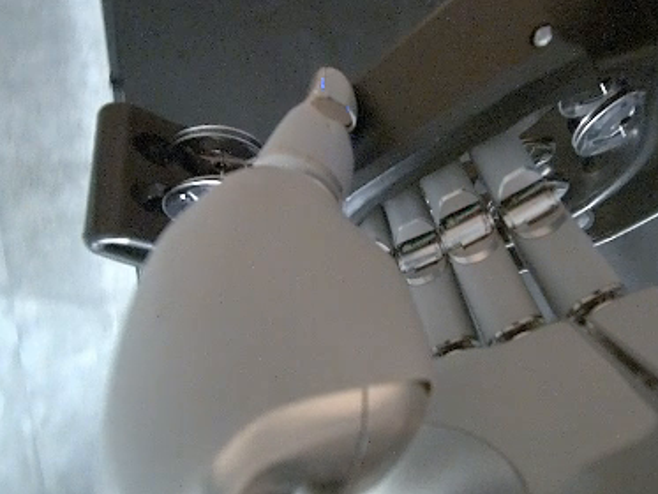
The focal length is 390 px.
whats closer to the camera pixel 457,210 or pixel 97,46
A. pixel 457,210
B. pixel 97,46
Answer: A. pixel 457,210
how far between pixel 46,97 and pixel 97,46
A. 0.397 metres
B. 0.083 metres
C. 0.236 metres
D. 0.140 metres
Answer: D. 0.140 metres
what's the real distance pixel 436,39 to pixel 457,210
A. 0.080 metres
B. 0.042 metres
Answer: B. 0.042 metres
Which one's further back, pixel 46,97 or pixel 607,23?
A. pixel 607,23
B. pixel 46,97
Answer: B. pixel 46,97
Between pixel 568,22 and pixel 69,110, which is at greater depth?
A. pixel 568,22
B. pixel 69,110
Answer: B. pixel 69,110
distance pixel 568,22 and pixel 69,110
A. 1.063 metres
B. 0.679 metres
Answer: A. 1.063 metres
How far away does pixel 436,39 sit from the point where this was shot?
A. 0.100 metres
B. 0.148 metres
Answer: A. 0.100 metres
